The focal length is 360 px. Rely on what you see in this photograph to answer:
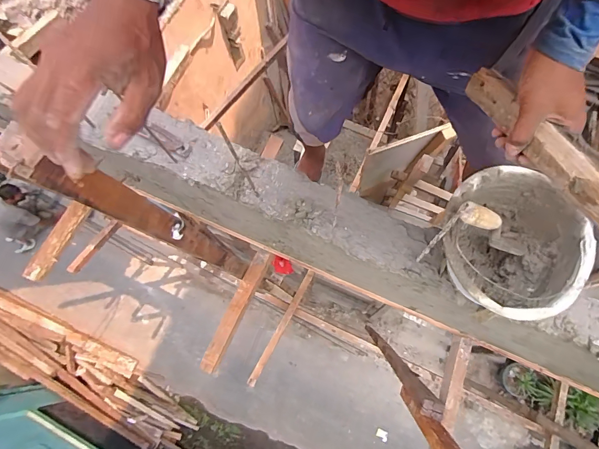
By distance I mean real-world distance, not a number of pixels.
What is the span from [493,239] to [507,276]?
0.10 metres

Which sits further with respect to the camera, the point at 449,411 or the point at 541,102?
the point at 449,411

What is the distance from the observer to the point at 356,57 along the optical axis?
64.1 centimetres

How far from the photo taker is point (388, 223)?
29.14 inches

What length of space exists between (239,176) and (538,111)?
58.6cm

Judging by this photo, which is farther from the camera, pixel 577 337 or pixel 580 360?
pixel 580 360

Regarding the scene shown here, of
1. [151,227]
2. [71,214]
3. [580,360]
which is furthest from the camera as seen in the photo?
[71,214]

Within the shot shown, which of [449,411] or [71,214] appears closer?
[449,411]

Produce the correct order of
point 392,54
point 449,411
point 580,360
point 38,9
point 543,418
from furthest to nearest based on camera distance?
1. point 543,418
2. point 38,9
3. point 449,411
4. point 580,360
5. point 392,54

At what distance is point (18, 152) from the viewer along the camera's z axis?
0.41 metres

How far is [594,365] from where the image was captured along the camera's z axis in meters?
0.73

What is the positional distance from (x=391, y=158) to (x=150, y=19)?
4.637ft

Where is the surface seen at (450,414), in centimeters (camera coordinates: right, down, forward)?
(41.0, 51.4, 93.6)

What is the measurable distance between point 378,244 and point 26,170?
55.7 centimetres

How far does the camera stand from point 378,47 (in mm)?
537

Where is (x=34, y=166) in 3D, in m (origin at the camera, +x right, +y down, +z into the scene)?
(-0.267, -0.059, 0.399)

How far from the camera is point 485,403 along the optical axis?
79.36 inches

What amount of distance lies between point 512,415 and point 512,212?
6.172 ft

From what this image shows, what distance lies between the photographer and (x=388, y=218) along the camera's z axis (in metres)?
0.74

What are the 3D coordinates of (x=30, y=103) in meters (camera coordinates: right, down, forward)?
(-0.209, -0.095, 0.306)

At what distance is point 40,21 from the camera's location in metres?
1.62

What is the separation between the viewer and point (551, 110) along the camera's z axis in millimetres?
357

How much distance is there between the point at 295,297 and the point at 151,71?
189.8cm
